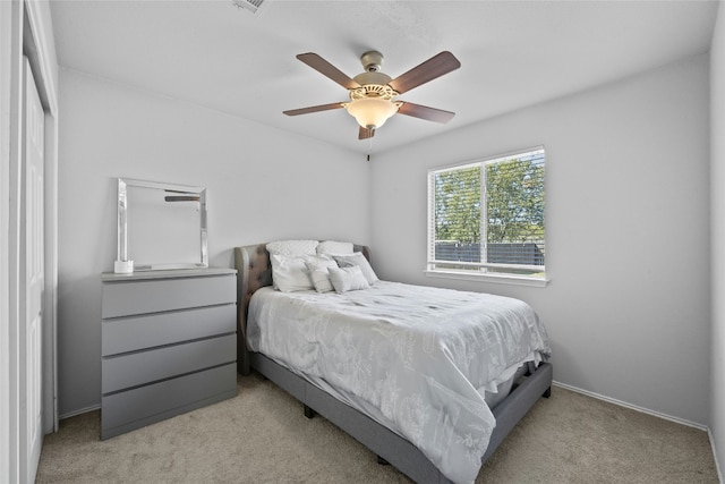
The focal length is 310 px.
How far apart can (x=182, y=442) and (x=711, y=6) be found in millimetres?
3949

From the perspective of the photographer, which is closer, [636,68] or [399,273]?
[636,68]

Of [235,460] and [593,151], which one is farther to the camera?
[593,151]

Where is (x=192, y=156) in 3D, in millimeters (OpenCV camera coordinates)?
(-1558, -776, 2871)

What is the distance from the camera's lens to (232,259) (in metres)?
3.13

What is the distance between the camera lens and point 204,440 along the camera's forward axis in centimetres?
198

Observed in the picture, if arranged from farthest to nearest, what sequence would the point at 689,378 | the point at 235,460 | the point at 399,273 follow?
the point at 399,273, the point at 689,378, the point at 235,460

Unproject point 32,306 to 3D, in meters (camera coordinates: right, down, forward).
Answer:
(-1.60, 0.31, 1.52)

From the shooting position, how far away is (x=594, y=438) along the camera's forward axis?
2.01 metres

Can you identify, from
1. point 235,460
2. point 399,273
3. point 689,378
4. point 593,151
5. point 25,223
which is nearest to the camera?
point 25,223

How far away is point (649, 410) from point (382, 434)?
6.99 feet

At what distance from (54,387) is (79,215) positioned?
118 centimetres

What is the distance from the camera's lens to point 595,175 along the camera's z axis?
2.59 m

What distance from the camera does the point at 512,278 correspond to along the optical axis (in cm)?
305

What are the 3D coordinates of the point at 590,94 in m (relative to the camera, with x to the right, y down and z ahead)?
(1.89, -1.22, 2.60)

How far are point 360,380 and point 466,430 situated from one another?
0.60 meters

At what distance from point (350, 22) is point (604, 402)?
3.29 meters

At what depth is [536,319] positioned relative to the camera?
8.06 feet

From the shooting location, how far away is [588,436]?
2.02m

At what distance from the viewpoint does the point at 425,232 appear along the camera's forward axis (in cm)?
388

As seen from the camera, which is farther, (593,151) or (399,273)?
(399,273)

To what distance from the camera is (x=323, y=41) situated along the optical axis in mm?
1984

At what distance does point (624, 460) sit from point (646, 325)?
1.04 meters
